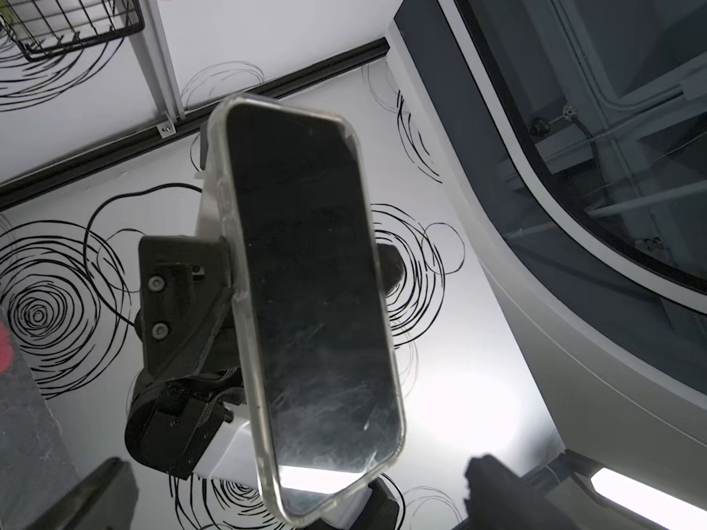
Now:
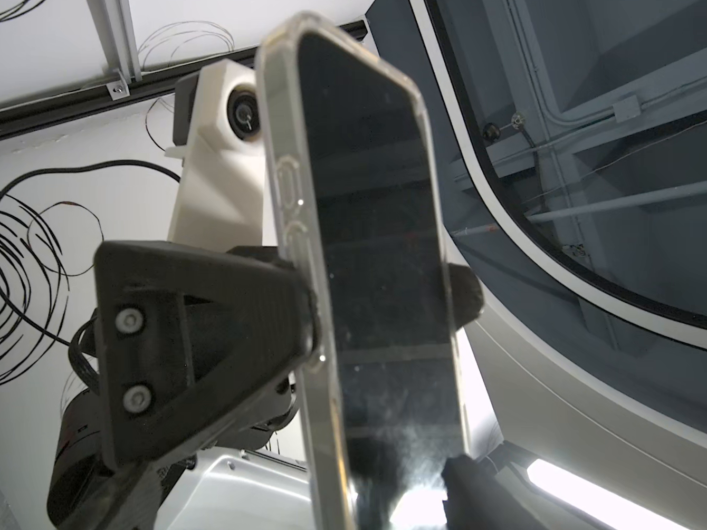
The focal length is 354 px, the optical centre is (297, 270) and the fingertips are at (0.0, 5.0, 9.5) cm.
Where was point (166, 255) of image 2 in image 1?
[174, 240]
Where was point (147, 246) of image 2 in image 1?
[168, 237]
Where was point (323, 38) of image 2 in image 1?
[251, 105]
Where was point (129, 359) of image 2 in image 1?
[156, 307]
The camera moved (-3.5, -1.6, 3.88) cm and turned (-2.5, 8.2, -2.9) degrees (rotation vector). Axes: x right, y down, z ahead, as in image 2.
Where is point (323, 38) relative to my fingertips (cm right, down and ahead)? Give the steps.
Same point in image 1: (251, 105)
Lens distortion: small
With the camera's turn undone = (251, 105) rotated by (2.5, -8.2, 2.9) degrees = (206, 77)
Parallax in x = 206 - 323 = -117 px
Pixels from centre = 206 - 297 = -91 px
Depth = (focal length * move right - pixels from centre * move ahead) / parallax = (354 * (-3.5) - (-91) * 3.88) / (-117) = (-1239 - (-353.08)) / (-117) = -885.92 / (-117) = 7.6 cm
Right of the camera ~ 0.6 cm
Down from the camera ~ -4.7 cm
From the fingertips = (right, down, depth) - fingertips = (0.6, -4.7, 7.6) - (0.0, 5.0, 9.5) = (0.6, -9.7, -1.9) cm
Is that point where the fingertips would close? no
